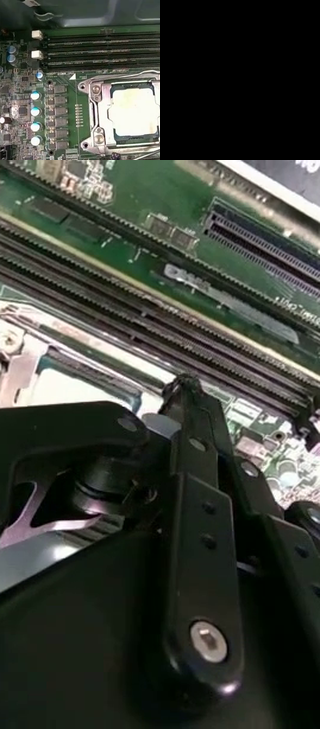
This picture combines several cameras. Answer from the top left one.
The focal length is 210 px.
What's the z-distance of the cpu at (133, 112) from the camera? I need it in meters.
0.189 meters
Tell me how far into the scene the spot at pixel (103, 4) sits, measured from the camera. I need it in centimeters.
18.5 centimeters
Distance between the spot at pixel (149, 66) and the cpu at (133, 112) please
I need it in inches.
2.0 inches
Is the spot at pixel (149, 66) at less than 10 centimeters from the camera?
no
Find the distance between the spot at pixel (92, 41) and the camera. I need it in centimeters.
21.3 centimeters
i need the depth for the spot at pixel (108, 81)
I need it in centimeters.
20.2 centimeters
